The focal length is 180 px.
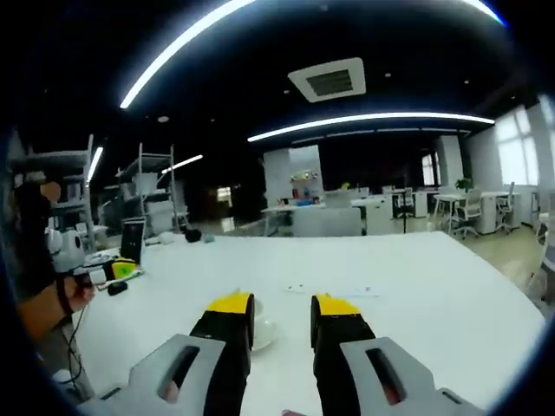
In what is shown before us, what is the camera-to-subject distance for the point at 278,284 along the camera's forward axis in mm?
548

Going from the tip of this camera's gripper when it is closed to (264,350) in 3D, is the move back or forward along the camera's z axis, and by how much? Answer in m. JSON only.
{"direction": "forward", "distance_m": 0.142}

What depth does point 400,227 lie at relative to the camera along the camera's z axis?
388.3cm

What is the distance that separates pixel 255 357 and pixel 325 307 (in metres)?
0.276

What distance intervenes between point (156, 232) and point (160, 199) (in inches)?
20.82

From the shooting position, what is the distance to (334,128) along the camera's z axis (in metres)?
4.512

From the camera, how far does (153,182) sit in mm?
2447

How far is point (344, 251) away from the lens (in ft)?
2.539

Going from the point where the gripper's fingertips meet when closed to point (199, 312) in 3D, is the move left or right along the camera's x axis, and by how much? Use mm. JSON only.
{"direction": "left", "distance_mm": 231}

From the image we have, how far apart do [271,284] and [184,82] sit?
8.617 feet

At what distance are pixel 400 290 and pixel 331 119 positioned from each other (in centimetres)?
386.0

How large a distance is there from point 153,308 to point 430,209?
605.7 cm

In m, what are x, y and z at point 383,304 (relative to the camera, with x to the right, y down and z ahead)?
(0.248, 0.231, 0.351)

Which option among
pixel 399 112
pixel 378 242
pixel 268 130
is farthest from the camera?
pixel 268 130

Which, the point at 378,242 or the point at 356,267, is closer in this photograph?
the point at 356,267

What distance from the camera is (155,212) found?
221.2 centimetres

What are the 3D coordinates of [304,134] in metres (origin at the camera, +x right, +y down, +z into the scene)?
(0.653, -2.106, 4.848)

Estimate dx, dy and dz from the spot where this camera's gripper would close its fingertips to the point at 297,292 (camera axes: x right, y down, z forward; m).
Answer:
(0.035, 0.183, 0.359)

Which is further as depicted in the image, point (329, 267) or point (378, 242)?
point (378, 242)

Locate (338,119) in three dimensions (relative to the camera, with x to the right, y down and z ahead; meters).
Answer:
(1.219, -1.933, 3.454)

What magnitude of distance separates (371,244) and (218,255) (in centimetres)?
77.3

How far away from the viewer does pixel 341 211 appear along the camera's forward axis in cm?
113.8

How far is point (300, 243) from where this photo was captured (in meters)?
0.993

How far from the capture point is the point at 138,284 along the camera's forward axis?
0.514 metres

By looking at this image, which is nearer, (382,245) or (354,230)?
(382,245)

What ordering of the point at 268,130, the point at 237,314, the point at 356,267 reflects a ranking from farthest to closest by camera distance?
the point at 268,130 > the point at 356,267 > the point at 237,314

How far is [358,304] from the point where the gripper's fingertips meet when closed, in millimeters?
355
